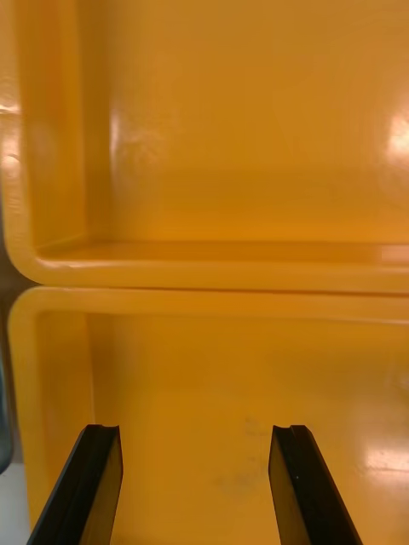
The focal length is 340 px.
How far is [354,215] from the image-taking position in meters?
0.230

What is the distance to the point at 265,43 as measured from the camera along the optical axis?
215mm

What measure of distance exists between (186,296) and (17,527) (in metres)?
0.302

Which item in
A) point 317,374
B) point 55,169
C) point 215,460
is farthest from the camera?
point 215,460

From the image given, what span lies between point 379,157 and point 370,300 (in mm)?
106

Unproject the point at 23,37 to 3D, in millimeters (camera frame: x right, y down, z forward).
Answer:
(-92, -124, 176)

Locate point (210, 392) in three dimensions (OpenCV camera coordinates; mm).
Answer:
(11, 95, 264)

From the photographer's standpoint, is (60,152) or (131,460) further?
(131,460)

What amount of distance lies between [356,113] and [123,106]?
6.15 inches

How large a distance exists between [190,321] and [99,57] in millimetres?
195

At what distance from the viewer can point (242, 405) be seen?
0.864 ft

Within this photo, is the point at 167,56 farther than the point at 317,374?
No

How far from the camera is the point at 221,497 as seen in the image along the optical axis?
0.920ft

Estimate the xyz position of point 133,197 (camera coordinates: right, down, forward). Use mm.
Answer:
(-46, -54, 242)

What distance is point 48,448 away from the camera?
0.216 m

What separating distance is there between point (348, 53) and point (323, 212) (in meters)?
0.101

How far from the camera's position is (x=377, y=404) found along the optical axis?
0.830 feet

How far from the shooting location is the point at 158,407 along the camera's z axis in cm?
27.0

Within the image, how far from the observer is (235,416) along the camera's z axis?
0.265m

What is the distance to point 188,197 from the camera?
9.38 inches

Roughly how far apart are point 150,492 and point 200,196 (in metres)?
0.252

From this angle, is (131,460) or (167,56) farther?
(131,460)

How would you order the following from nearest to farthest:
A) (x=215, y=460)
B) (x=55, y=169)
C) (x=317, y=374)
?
(x=55, y=169) → (x=317, y=374) → (x=215, y=460)
